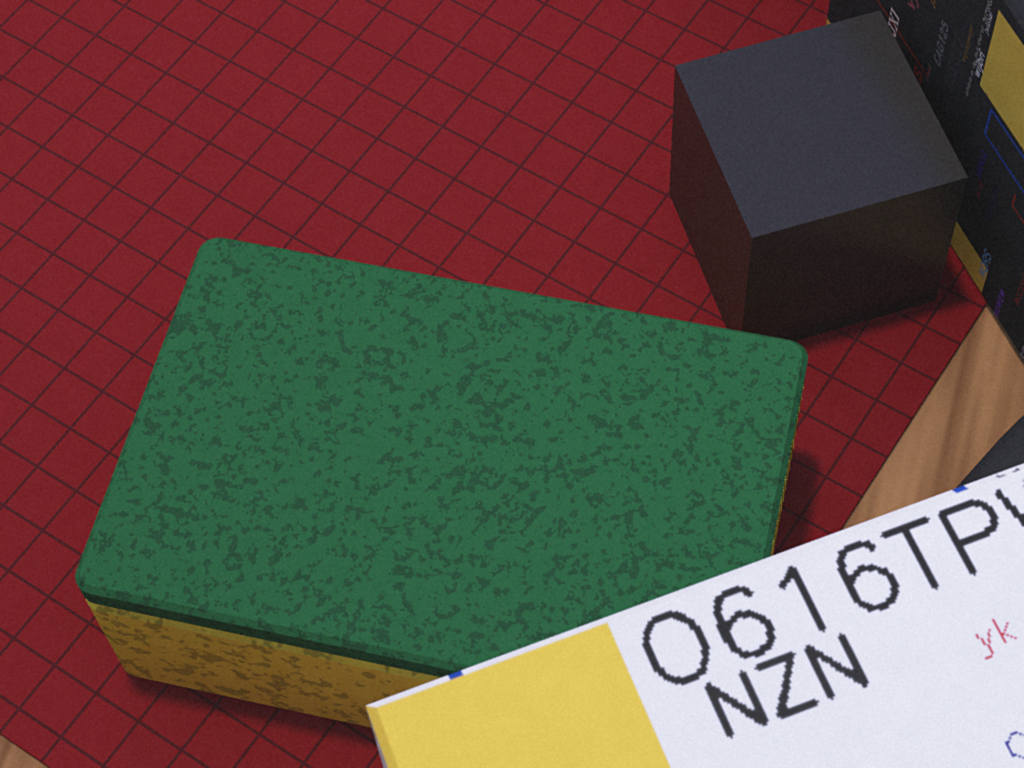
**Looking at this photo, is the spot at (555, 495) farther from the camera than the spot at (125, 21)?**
No.

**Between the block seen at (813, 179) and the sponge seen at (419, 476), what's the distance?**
I get 3.5 in.

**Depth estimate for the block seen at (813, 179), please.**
The depth is 13.7 in.

